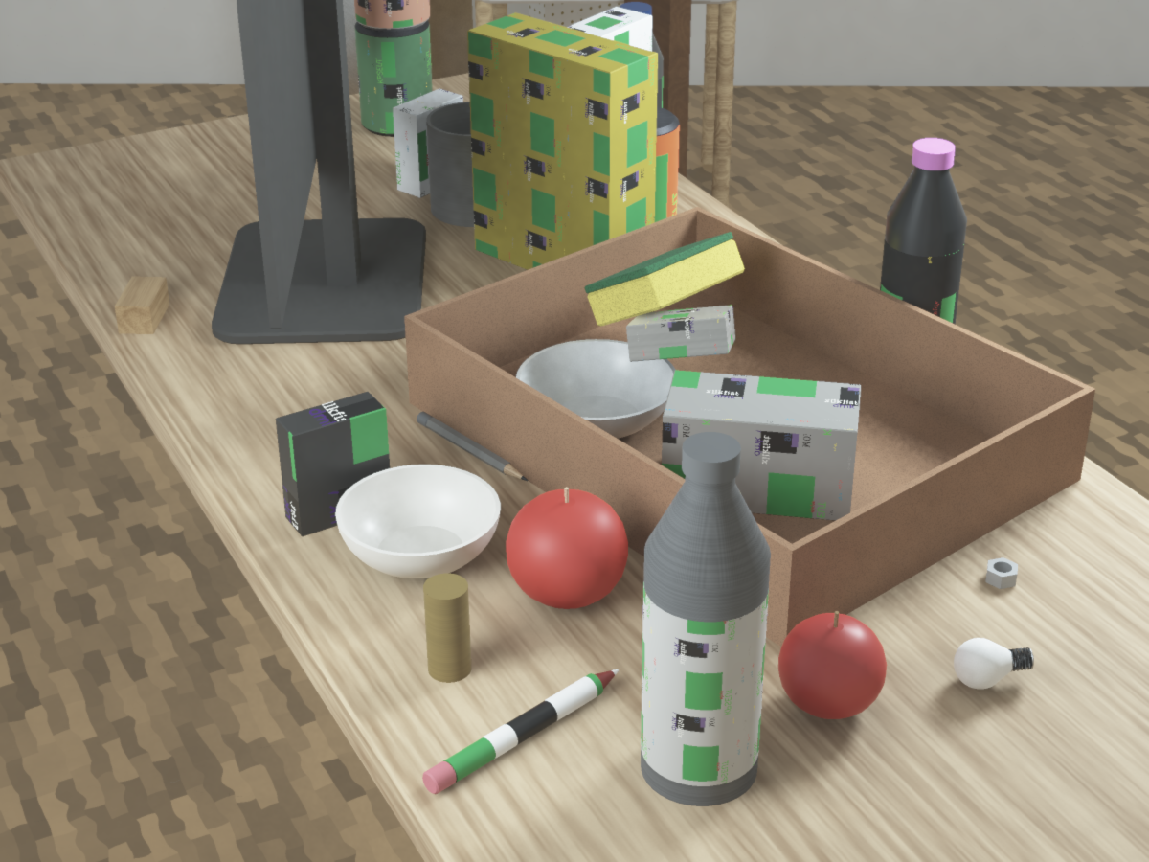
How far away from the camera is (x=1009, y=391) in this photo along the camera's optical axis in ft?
4.37

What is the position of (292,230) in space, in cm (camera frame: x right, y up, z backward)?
(-20.4, 14.5, -133.7)

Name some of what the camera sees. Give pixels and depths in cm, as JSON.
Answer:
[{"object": "box", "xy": [681, 333], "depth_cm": 131.8}, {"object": "nut", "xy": [1002, 573], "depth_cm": 120.3}]

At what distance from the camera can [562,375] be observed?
1.41 metres

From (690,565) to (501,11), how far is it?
2.46m

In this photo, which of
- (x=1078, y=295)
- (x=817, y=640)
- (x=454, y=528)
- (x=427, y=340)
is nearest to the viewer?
(x=817, y=640)

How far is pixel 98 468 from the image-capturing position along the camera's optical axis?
2.52 metres

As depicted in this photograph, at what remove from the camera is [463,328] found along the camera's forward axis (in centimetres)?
141.2

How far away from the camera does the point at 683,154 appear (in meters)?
2.85

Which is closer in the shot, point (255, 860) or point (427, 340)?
point (427, 340)

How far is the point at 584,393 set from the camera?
1408 millimetres

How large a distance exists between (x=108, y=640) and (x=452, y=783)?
1.25 m

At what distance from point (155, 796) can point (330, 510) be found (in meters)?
0.83

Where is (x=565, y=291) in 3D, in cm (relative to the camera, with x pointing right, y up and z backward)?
(-0.7, 11.1, -146.9)

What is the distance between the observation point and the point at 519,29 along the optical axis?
1539 mm

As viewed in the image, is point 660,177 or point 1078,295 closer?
point 660,177

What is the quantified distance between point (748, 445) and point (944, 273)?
0.800 ft

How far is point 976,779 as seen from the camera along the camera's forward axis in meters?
1.05
